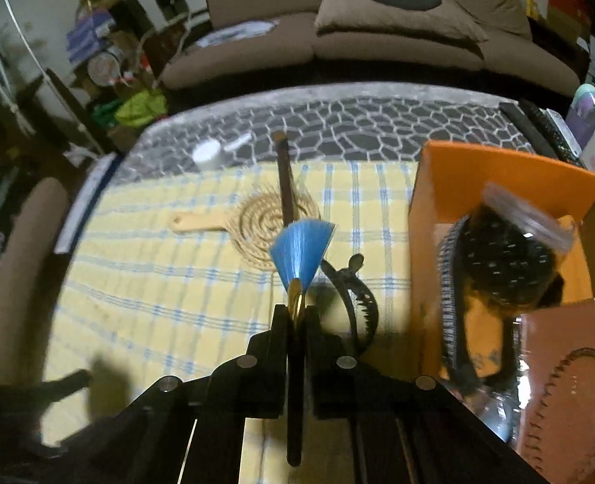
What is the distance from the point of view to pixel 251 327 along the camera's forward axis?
20.7cm

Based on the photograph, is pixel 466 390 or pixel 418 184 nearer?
pixel 466 390

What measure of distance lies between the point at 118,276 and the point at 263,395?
29.2cm

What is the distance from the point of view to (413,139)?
28.8cm

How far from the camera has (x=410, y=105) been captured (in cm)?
32.5

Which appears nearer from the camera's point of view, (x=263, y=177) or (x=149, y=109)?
(x=263, y=177)

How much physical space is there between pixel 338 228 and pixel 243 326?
0.125m

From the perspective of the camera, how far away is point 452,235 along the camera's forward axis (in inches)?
6.43

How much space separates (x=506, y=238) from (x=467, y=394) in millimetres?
97

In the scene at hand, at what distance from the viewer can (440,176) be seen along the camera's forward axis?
17.5 centimetres

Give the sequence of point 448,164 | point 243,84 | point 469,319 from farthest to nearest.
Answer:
1. point 243,84
2. point 448,164
3. point 469,319

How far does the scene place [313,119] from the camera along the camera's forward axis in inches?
13.37

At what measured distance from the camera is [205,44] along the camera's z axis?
74.4 cm

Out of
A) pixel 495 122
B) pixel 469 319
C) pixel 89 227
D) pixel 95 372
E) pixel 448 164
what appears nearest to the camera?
pixel 469 319

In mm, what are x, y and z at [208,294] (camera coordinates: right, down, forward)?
(-84, 50, 230)

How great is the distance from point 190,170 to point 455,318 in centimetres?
35.7

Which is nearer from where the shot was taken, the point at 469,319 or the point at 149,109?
the point at 469,319

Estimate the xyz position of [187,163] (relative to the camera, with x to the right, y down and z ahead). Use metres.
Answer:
(-0.165, -0.118, 0.347)

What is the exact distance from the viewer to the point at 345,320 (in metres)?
0.198

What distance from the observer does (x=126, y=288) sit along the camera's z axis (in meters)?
0.254

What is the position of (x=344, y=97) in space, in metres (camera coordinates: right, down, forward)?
(0.076, -0.229, 0.357)

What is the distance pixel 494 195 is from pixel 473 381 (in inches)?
4.56

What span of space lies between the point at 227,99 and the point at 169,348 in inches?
36.83
